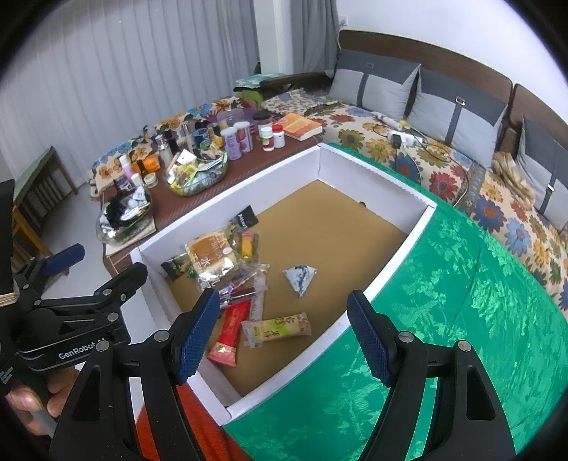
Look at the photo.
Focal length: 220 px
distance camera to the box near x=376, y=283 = 26.0 cm.
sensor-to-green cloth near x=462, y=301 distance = 31.1 cm.
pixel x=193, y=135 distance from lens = 80.9 cm.
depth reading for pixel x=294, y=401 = 25.0 cm.
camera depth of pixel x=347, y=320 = 23.4 cm.
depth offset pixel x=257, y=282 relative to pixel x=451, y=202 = -30.4 cm.
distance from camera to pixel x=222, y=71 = 225.2 cm.
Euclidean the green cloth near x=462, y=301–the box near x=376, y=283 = 25.2 cm.
